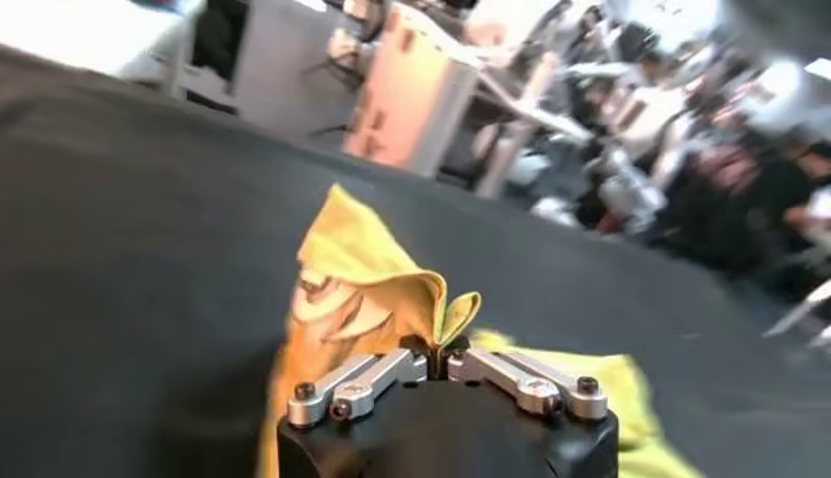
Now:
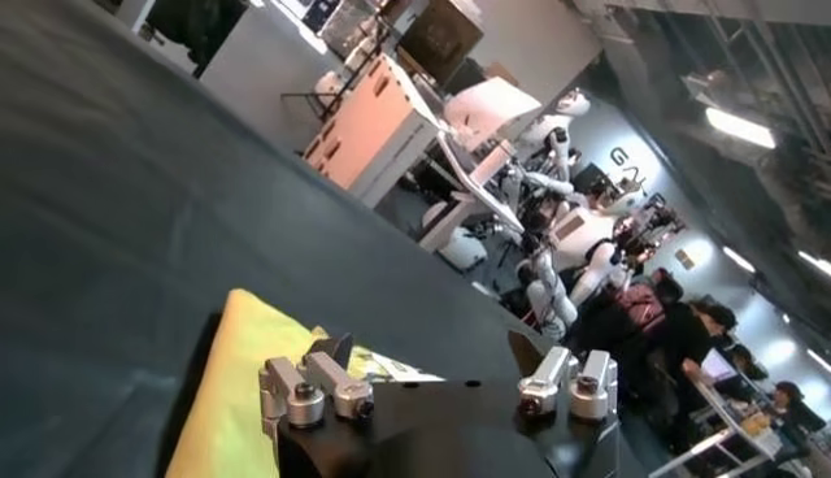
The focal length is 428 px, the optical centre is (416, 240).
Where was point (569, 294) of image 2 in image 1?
[647, 184]
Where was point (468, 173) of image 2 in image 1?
[516, 99]
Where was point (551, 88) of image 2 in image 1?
out of view
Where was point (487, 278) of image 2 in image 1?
[553, 185]
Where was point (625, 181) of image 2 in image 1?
[685, 44]
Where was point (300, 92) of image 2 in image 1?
[317, 64]
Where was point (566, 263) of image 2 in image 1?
[637, 152]
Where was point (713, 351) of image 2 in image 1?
[818, 190]
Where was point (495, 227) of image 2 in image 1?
[552, 138]
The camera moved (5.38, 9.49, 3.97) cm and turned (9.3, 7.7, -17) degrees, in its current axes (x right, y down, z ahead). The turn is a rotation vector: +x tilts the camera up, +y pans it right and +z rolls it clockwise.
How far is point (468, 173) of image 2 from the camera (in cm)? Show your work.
In image 1: (516, 99)
Lens distortion: small
Corrected for the turn = (516, 99) rotated by (-9.3, -7.7, 17) degrees = (480, 199)
Shift in y = 199 - 173 = 26 px
Pixels from centre = 199 - 240 = -41 px
Depth = (focal length * move down - pixels from centre * move ahead) / shift = (428 * 9.49 - (-41) * 3.97) / 26 = (4061.72 - (-162.77)) / 26 = 4224.49 / 26 = 162.5 cm
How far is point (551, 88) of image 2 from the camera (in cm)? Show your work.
In image 1: out of view, so can't triangulate
Estimated depth ≈ 770.2 cm
